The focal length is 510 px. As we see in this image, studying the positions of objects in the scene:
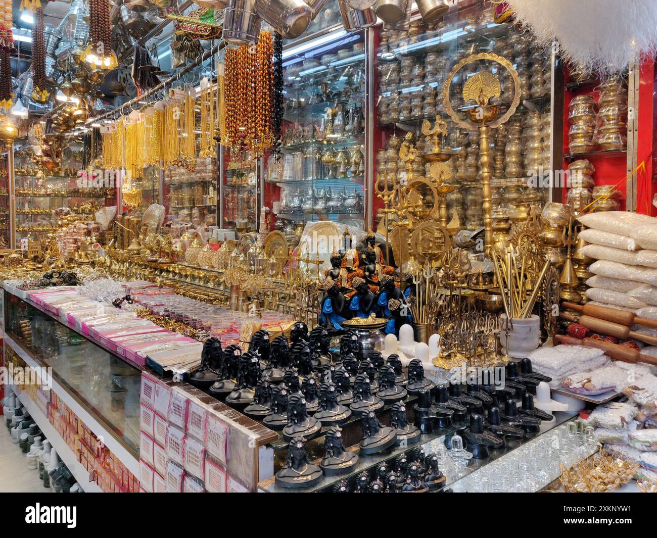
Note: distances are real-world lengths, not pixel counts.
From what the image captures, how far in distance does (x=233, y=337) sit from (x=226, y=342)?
0.07m

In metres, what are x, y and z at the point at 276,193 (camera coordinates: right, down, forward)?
(-0.47, -0.67, 4.59)

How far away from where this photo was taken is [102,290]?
3016mm

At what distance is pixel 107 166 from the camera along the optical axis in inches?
216

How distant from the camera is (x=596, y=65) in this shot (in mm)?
2143

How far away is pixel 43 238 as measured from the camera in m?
7.35

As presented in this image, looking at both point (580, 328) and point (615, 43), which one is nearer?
point (615, 43)

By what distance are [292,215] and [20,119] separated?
4.29 meters

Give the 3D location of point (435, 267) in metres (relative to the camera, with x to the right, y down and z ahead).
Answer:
(0.52, -0.01, 2.48)

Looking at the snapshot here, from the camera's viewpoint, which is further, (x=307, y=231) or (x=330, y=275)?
(x=307, y=231)

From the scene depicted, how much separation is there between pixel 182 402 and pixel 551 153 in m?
2.24

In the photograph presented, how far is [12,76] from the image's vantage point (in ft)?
22.1

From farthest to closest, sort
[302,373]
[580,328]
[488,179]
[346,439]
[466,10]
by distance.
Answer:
[466,10] → [488,179] → [580,328] → [302,373] → [346,439]

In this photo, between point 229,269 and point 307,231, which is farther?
point 307,231

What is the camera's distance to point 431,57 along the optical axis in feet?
10.9

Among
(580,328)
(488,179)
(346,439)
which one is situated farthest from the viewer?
(488,179)

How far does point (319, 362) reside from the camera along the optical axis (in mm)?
1727

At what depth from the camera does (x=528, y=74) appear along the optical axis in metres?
2.86

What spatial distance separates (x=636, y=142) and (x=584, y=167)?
25 centimetres

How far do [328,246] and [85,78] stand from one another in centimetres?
339

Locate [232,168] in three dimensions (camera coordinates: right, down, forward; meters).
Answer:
(-0.95, -0.99, 5.09)

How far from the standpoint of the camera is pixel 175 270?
3.57 meters

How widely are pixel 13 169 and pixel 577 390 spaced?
25.6 ft
